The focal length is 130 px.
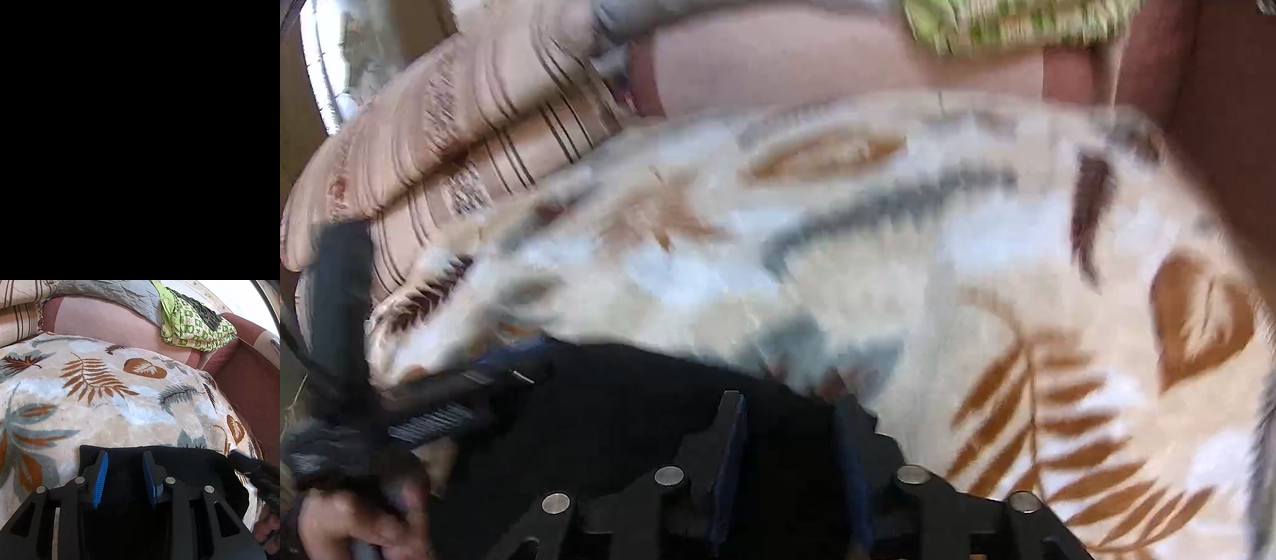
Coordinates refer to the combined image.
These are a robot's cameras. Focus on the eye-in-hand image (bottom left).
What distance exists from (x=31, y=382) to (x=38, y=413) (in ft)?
0.197

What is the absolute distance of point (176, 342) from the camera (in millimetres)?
470

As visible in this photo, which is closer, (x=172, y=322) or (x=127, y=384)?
(x=127, y=384)

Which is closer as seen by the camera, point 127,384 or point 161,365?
point 127,384

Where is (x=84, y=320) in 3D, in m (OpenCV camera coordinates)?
(-0.199, -0.385, 0.369)

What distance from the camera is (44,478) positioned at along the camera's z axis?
0.091 meters

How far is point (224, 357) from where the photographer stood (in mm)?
598

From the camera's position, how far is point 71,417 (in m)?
0.148

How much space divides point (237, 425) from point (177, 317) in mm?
467

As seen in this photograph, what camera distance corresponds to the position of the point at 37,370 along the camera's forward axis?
6.45 inches

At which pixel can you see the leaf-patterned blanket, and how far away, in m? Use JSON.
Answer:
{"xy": [88, 413], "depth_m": 0.163}

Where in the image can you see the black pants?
[185, 463]

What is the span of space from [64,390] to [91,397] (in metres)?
0.044

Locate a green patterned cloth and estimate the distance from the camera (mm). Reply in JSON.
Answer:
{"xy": [194, 329], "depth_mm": 412}

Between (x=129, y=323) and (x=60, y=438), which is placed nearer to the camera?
(x=60, y=438)

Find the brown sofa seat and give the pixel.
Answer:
(261, 400)

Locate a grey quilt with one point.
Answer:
[110,295]

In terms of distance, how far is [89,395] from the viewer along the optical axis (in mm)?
186

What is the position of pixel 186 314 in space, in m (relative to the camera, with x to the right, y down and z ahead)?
(0.206, -0.423, 0.388)

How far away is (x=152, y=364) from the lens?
393 mm

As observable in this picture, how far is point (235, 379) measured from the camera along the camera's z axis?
576 mm

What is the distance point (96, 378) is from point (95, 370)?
0.029 m
